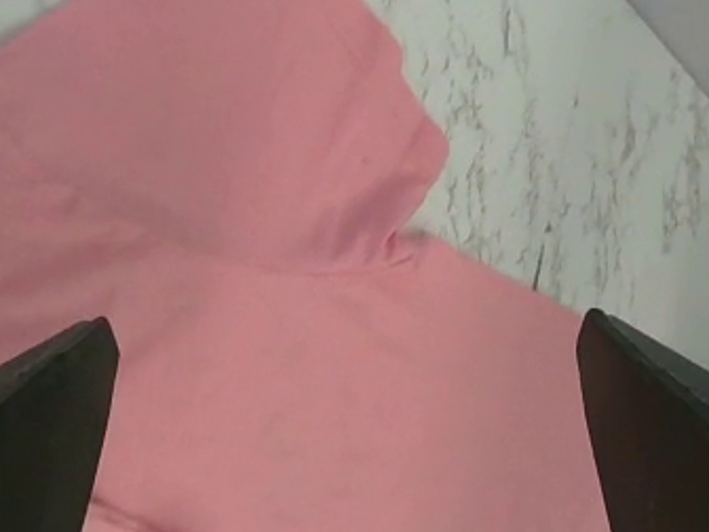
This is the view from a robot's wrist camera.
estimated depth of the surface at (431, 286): 42.6 cm.
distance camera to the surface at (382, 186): 39.6 cm.
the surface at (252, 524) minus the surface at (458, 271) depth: -8.4 cm.
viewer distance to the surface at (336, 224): 37.8 cm.
